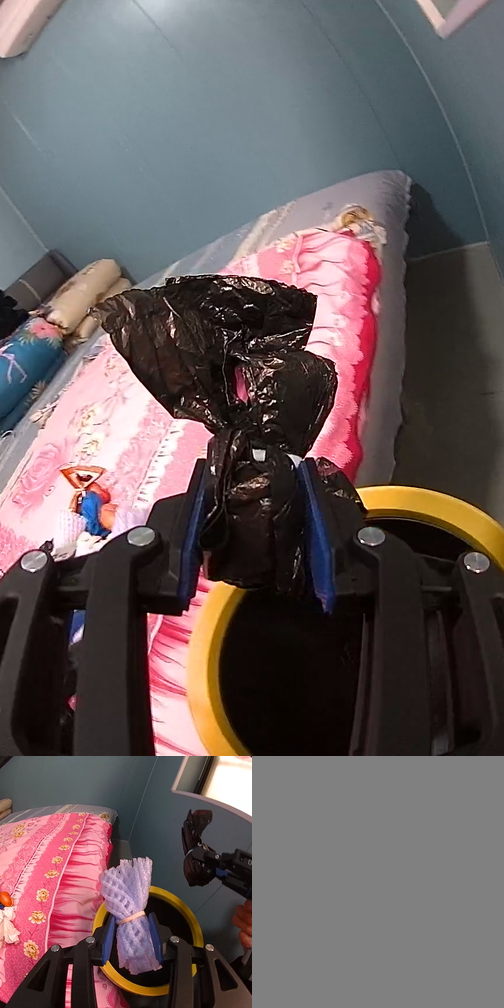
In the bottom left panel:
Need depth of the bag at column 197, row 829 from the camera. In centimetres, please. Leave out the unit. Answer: 14.0
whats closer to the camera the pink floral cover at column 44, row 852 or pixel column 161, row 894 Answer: pixel column 161, row 894
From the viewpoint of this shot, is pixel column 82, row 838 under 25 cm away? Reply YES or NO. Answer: NO
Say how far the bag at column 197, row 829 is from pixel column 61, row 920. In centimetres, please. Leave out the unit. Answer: 34.2
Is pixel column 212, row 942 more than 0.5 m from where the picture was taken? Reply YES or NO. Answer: NO
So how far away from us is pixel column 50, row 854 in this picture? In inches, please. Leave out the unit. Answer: 17.0
